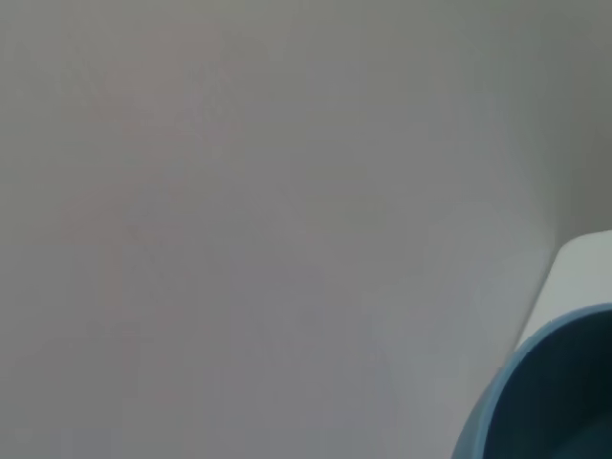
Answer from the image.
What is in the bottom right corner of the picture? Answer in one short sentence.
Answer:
It is a blue container with a curved rim and a dark inside.
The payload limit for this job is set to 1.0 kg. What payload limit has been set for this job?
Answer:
1.0 kg
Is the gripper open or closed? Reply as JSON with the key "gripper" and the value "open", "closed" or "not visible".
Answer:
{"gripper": "not visible"}
Range to the surface at column 59, row 168?
Answer:
28.8 centimetres
Depth reading at the spot seen at column 240, row 191?
Answer:
35.8 centimetres
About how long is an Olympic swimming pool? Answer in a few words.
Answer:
50 metres
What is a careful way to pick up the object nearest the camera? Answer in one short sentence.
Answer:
Grip it gently by the rim and keep it level in case there is something inside.
